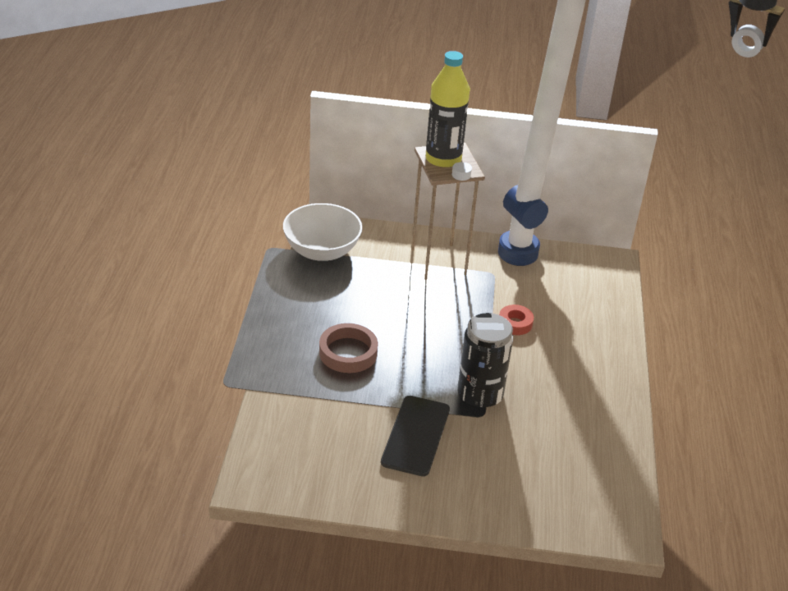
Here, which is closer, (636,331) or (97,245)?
(636,331)

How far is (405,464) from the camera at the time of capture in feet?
5.724

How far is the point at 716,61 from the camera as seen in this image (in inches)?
178.44

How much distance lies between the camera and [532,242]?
216.2 cm

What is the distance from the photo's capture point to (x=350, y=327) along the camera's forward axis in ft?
6.425

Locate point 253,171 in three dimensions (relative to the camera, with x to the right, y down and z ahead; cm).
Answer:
(-46.0, -40.4, 373.2)

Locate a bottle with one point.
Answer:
(447, 113)

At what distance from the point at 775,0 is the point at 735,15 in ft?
0.266

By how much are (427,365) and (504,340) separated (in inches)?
7.91

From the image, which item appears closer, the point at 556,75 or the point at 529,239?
the point at 556,75

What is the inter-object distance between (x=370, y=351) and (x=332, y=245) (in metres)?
0.328

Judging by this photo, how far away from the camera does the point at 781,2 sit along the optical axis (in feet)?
16.392

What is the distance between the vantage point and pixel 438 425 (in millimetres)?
1812

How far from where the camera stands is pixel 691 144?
4.030m

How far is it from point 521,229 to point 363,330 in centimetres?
38.2

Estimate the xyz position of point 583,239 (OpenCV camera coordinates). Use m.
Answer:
(0.398, -0.118, 2.402)

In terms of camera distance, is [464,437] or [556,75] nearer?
[464,437]

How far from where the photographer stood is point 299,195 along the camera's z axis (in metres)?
3.643
